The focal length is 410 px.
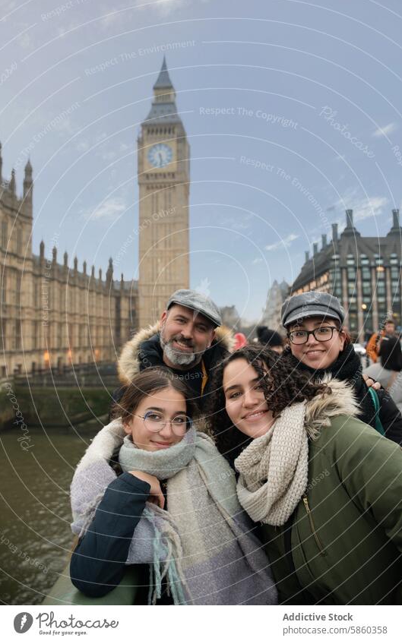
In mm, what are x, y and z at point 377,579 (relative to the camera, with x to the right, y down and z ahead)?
(351, 517, 827)

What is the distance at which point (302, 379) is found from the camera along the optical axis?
0.95 metres

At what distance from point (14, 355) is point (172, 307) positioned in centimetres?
1413

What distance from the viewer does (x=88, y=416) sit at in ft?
40.0

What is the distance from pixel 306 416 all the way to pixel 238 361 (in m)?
0.19

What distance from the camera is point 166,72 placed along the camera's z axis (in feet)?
4.09

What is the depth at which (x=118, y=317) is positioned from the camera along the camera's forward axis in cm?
2103

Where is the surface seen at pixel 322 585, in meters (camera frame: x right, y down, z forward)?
(0.25, 0.55, 0.86)

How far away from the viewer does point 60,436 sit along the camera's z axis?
1123cm

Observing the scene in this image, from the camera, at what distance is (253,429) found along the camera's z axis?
0.92 metres

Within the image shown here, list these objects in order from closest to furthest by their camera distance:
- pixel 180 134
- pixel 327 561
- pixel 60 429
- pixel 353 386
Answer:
pixel 327 561 → pixel 353 386 → pixel 180 134 → pixel 60 429

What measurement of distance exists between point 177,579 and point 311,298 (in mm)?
775

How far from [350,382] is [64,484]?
269 inches

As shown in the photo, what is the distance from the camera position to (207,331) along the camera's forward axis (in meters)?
1.32

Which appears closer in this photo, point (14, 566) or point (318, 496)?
point (318, 496)

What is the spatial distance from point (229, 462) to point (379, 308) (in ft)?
74.9

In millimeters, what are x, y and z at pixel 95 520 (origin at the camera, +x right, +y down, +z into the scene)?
(-223, 422, 873)

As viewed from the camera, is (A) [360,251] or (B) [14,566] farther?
(B) [14,566]

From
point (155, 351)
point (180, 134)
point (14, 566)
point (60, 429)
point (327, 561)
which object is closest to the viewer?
point (327, 561)

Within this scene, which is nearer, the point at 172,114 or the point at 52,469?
the point at 172,114

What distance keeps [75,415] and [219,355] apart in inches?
454

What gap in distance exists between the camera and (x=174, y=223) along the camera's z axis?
28.9 ft

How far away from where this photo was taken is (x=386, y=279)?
57.3 ft
